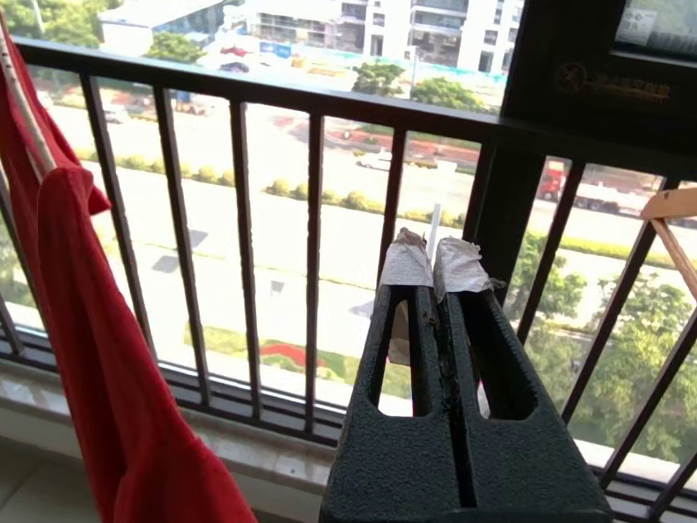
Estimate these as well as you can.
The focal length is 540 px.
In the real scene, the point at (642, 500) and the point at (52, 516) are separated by 55.4 inches, point to point.
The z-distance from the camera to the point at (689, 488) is 38.2 inches.
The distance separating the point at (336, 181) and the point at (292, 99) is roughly 5.9 inches.
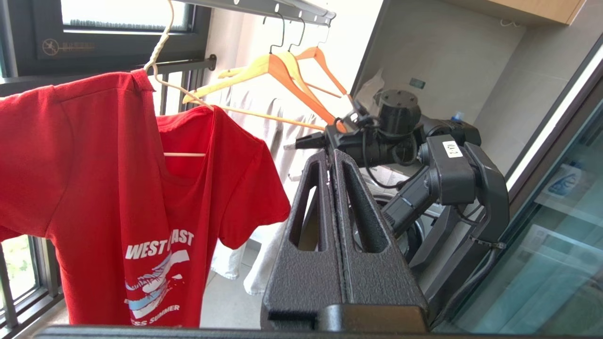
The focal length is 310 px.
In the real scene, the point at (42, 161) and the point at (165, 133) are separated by 5.8 inches, point to point.
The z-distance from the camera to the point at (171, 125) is 18.1 inches.
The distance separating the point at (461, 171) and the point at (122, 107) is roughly 15.1 inches.
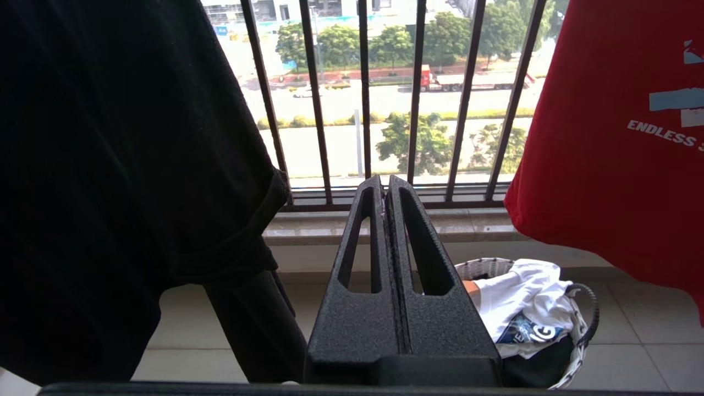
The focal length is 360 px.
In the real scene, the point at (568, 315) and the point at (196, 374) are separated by 41.3 inches, point to point.
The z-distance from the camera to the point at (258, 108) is 54.8 inches.
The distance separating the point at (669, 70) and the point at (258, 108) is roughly 49.3 inches.
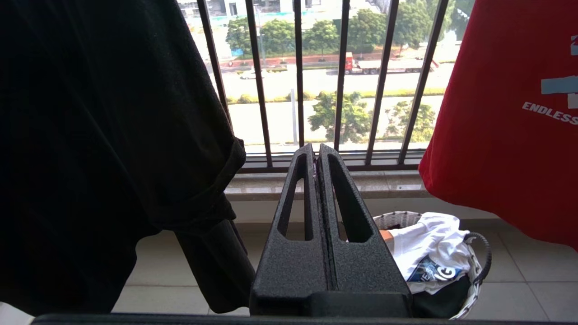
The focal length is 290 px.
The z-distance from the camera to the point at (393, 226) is 35.0 inches.
